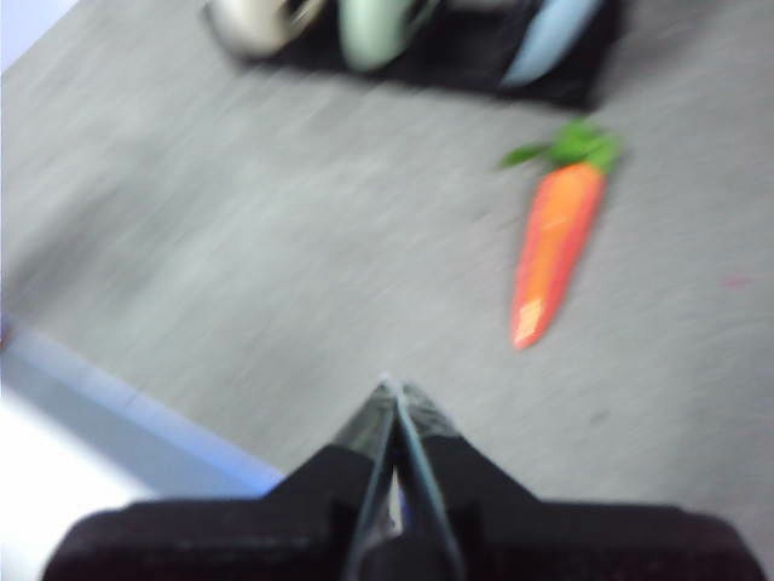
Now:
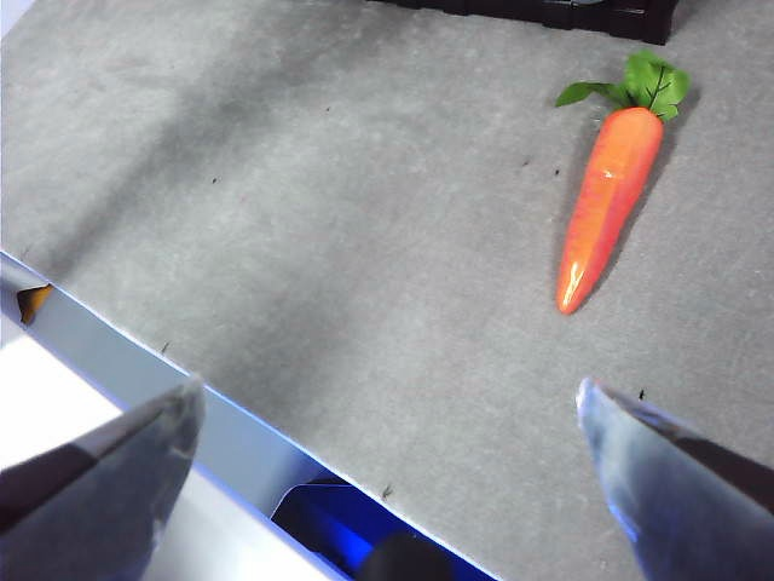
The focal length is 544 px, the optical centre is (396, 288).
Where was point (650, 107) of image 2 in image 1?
[587, 165]
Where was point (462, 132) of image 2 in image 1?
[421, 190]
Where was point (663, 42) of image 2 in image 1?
[591, 114]
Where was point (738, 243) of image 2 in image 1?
[670, 280]
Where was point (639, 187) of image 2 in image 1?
[581, 233]
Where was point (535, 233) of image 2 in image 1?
[492, 276]
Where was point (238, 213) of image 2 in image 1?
[206, 267]
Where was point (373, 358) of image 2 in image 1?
[344, 399]
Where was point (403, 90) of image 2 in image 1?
[364, 154]
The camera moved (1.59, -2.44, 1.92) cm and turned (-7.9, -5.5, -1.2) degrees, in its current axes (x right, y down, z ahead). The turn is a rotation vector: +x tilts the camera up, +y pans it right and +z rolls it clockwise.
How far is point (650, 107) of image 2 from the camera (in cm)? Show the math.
Same point in image 1: (587, 165)
Lens distortion: small
With the camera's turn undone = (587, 165) rotated by (7.9, 5.5, 1.2) degrees = (661, 81)
Shift in y = 81 - 107 = -26 px
Pixels from centre = 81 - 288 = -207 px
Depth = (focal length * move down - pixels from centre * move ahead) / shift = (544 * (-2.44) - (-207) * 1.92) / (-26) = (-1327.36 - (-397.44)) / (-26) = -929.92 / (-26) = 35.8 cm
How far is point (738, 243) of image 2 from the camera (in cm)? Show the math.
Same point in image 1: (670, 280)
Lens distortion: small
With the camera's turn undone = (670, 280) rotated by (7.9, 5.5, 1.2) degrees = (744, 208)
Shift in y = 208 - 243 = -35 px
Pixels from centre = 208 - 288 = -80 px
Depth = (focal length * move down - pixels from centre * move ahead) / shift = (544 * (-2.44) - (-80) * 1.92) / (-35) = (-1327.36 - (-153.6)) / (-35) = -1173.76 / (-35) = 33.5 cm
